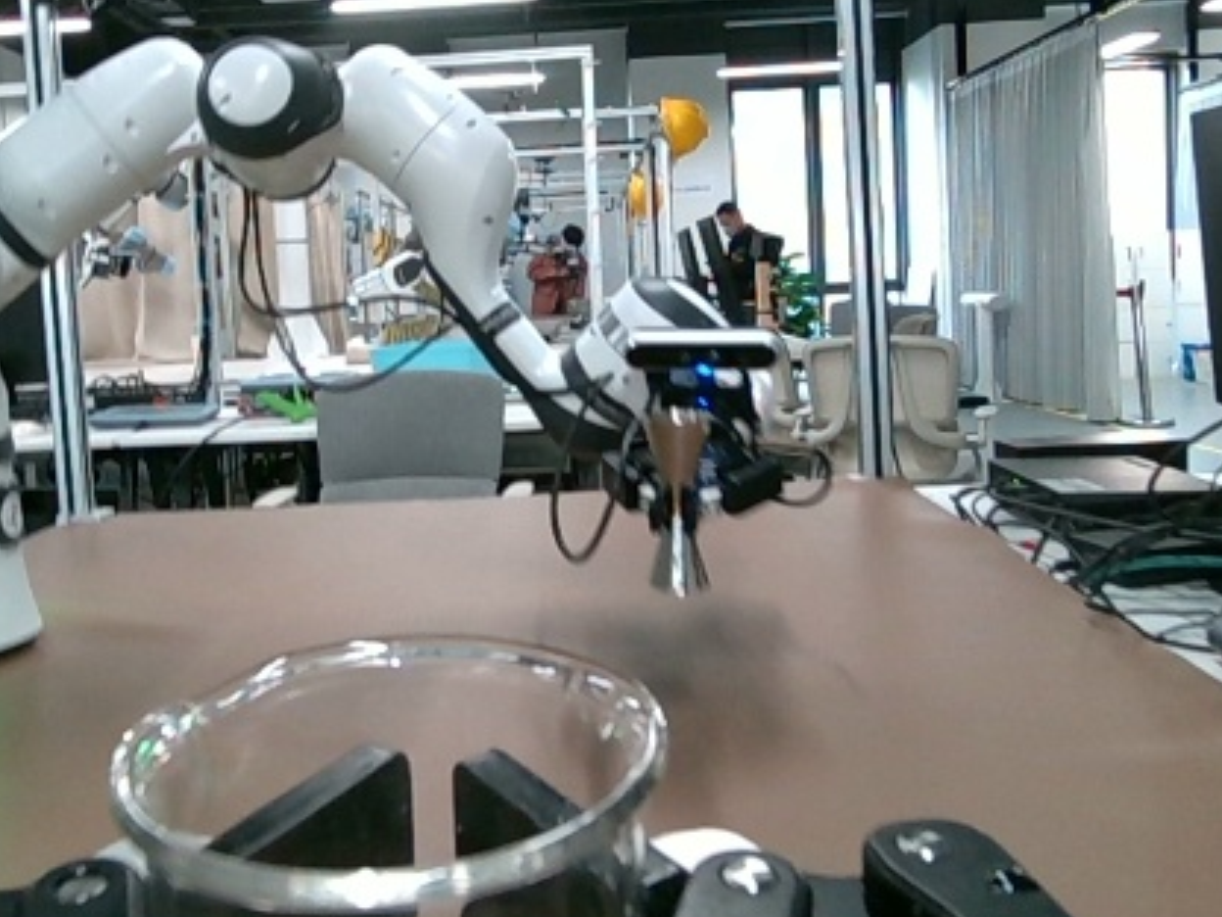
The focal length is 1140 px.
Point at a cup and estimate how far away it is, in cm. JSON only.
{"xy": [386, 833], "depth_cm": 13.4}
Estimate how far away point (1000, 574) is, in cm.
110.3
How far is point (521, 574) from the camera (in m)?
1.196
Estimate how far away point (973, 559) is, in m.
1.158
